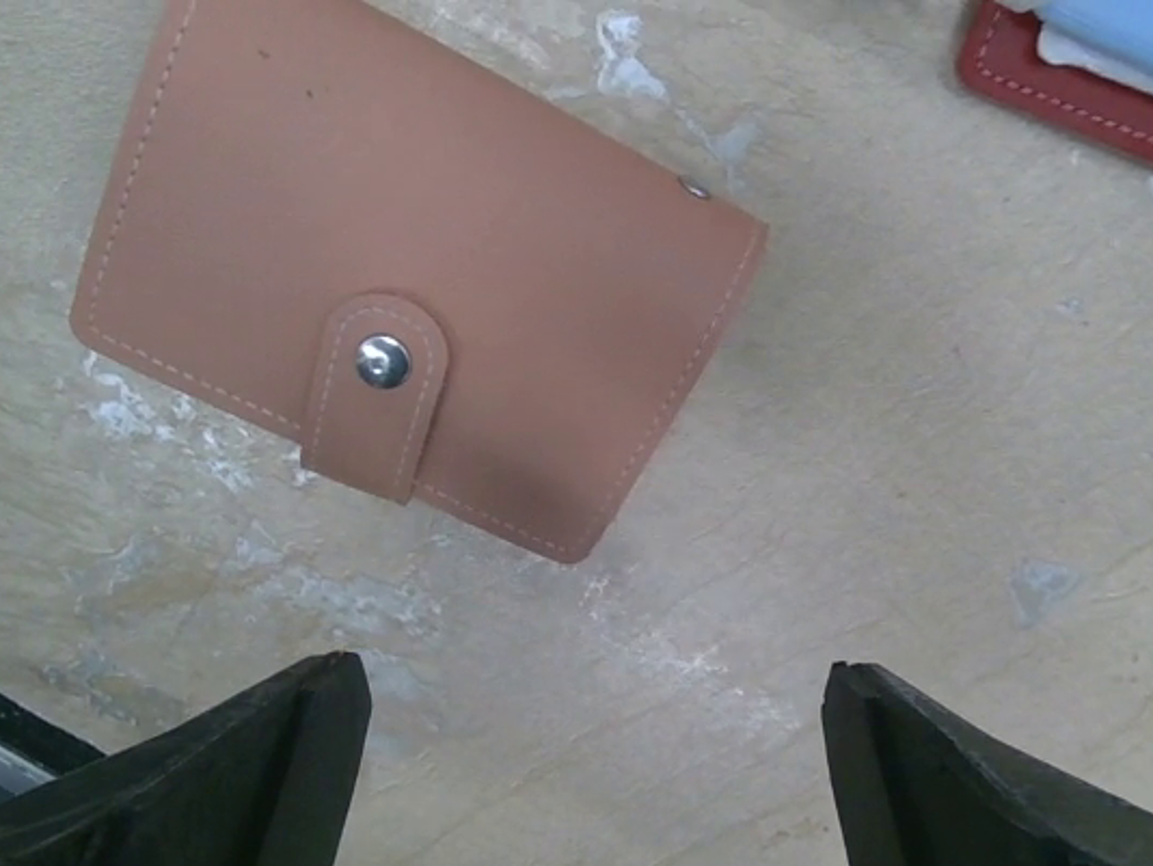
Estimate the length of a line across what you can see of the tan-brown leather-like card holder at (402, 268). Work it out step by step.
Real size ~ 10.3 cm
Opposite edges: (128, 121), (672, 418)
Size in pixels = sqrt((672 - 128)**2 + (418 - 121)**2) = 620 px
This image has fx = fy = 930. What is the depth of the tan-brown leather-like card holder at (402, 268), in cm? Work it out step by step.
Depth = focal length * real size / size in pixels = 930 * 10.3 / 620 = 15.4 cm
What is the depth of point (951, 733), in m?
0.105
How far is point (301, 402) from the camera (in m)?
0.171
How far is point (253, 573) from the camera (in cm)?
20.9
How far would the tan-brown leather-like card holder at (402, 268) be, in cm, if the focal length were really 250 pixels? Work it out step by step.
Depth = focal length * real size / size in pixels = 250 * 10.3 / 620 = 4.2 cm
